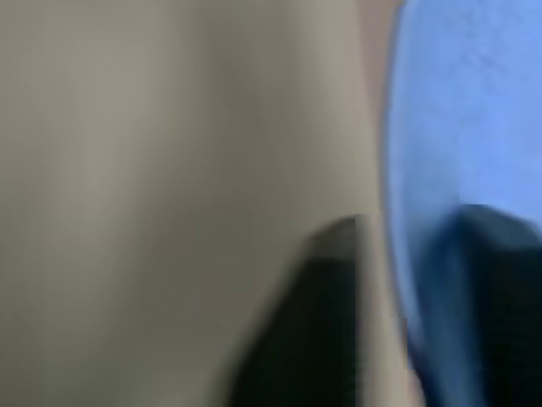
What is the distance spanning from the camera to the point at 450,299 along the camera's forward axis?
85mm

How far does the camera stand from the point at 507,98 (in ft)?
0.361

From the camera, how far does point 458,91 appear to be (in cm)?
10.3

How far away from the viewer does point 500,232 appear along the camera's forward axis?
3.24 inches

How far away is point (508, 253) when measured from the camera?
7.7cm

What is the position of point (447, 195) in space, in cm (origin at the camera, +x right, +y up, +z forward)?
(2.7, 0.1, 9.5)

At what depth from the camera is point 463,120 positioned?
104mm

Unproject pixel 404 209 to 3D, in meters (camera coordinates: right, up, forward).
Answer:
(0.019, -0.001, 0.089)

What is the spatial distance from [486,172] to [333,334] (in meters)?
0.050

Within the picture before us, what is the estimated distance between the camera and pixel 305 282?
7.8cm

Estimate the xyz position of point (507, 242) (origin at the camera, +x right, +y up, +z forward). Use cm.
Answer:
(3.0, -0.5, 7.9)

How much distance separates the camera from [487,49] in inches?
4.23

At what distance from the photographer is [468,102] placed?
0.104m
